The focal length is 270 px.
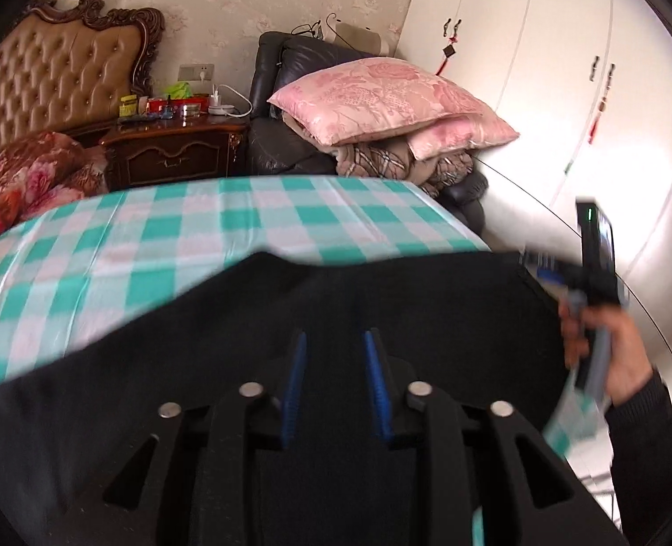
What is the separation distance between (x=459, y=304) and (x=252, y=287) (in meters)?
0.216

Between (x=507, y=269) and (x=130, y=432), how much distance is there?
461 mm

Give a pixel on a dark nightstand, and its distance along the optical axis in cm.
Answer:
(174, 152), 79.7 cm

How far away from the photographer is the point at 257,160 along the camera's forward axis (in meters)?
0.692

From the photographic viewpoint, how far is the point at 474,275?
12.48 inches

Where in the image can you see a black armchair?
(275, 130)

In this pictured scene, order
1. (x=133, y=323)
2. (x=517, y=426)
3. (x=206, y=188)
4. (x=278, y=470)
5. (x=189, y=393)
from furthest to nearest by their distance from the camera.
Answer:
(x=206, y=188) → (x=133, y=323) → (x=189, y=393) → (x=278, y=470) → (x=517, y=426)

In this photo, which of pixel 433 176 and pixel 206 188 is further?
pixel 433 176

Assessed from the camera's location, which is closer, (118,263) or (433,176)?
(118,263)

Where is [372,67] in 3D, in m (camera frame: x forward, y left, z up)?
(0.704, -0.120, 0.670)

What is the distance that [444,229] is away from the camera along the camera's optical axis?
459mm

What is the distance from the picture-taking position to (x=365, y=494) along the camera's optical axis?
13.7cm

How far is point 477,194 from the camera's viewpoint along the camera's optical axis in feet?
3.119

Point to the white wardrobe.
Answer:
[558, 90]

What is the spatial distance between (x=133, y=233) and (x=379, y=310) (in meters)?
0.328

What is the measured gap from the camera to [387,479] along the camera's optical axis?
14.6 centimetres

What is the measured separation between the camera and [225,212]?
36.1 cm

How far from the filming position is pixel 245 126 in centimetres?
89.6

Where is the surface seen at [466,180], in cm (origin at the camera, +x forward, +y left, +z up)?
(92.6, -50.3, 35.6)

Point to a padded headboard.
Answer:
(58, 77)

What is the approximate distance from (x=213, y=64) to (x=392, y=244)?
131.1 cm
